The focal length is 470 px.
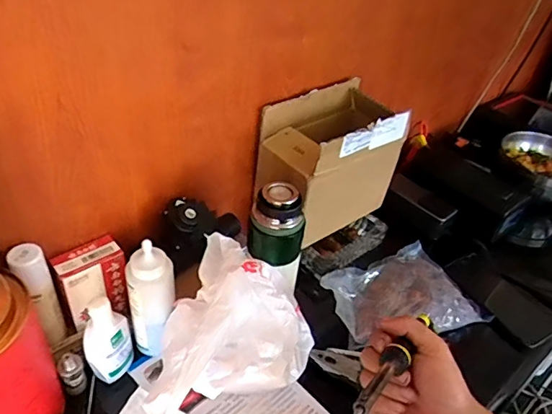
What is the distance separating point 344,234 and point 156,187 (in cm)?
32.3

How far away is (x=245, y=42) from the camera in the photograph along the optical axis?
55.2cm

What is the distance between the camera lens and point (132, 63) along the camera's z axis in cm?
48.5

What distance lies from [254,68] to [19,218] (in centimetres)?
31.3

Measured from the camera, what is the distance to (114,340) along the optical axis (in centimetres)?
52.2

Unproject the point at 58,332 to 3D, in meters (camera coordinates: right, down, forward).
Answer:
(-0.249, 0.144, 0.541)

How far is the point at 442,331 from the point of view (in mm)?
642

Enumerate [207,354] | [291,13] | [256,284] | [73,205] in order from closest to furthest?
[207,354] < [256,284] < [73,205] < [291,13]

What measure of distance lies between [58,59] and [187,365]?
298 millimetres

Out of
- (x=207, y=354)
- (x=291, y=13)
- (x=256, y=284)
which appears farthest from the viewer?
(x=291, y=13)

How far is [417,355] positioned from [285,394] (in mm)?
187

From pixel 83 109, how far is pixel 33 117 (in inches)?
1.91

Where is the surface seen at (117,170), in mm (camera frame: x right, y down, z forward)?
(-179, -41, 535)

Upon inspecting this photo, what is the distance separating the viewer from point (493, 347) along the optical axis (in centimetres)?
66.5

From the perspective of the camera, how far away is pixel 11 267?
46.6 centimetres

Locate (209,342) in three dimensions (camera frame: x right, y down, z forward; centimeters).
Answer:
(-5.8, 11.8, 41.1)

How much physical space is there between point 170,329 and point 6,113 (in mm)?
268

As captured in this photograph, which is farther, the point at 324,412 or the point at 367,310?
the point at 367,310

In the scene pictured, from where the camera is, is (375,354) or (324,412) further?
(324,412)

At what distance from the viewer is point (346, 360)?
58.1 centimetres

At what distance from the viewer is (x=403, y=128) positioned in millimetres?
660

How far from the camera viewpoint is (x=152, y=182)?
57.7cm

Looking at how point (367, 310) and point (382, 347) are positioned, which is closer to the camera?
point (382, 347)
